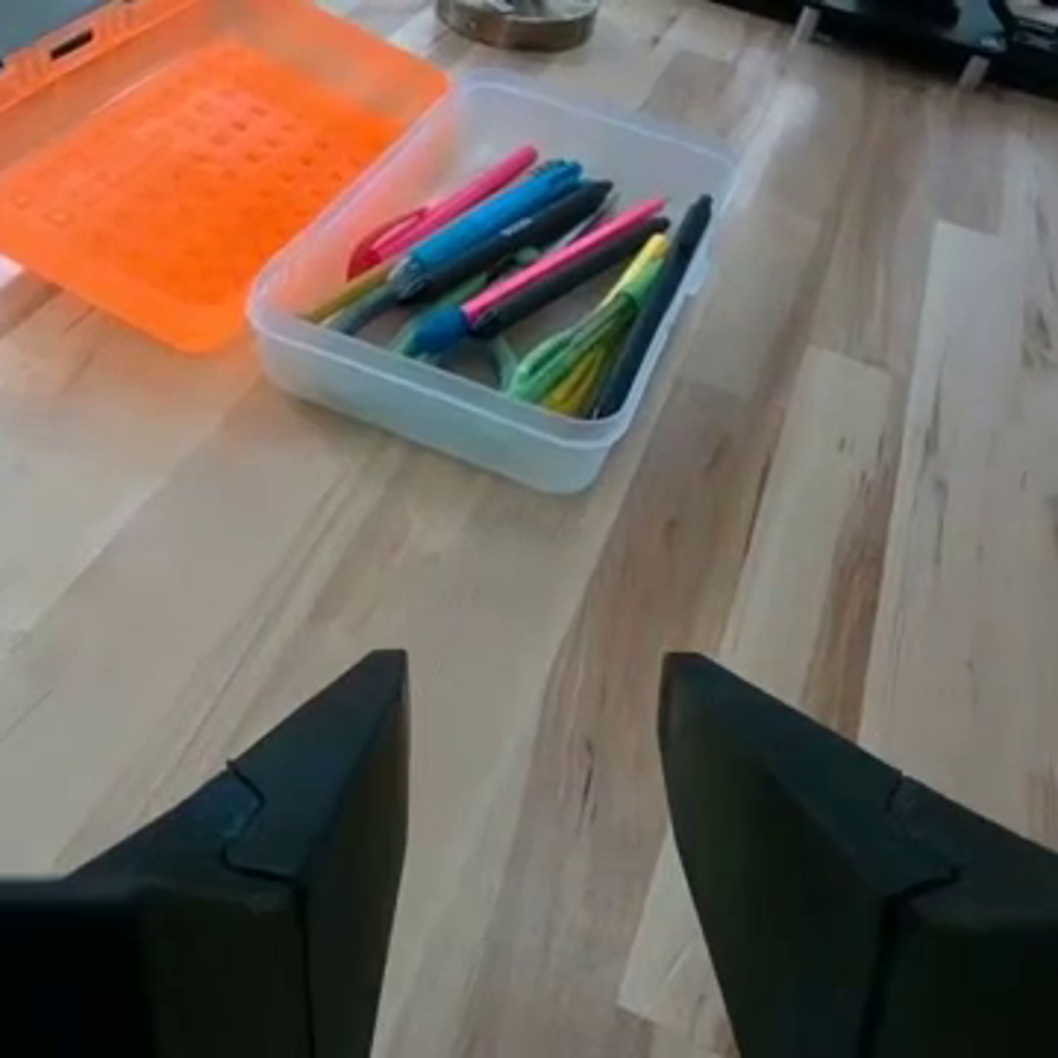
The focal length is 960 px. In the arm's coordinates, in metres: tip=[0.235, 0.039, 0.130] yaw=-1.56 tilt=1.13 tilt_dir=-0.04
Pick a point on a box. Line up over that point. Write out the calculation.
Box: at (501, 295)
Going straight down, the gripper lands: below the image
Offset right in the image ≈ 0.015 m
Offset up in the image ≈ 0.249 m
Image right, in the arm's axes = (cos(yaw), sin(yaw)) = (cos(-1.56), sin(-1.56)) = (0.011, -1.000)
Image up, in the arm's axes = (-sin(yaw), cos(yaw)) = (1.000, 0.011)
Move = offset right · image right + offset up · image up = 0.015 · (0.011, -1.000) + 0.249 · (1.000, 0.011) = (0.249, -0.012) m
Goal = tip + move = (0.235, 0.039) + (0.249, -0.012) = (0.484, 0.027) m
Length of the move = √(0.249² + (-0.012)²) = 0.249 m
Lined up before the move (within 0.02 m)? 0.249 ≥ 0.02, so no
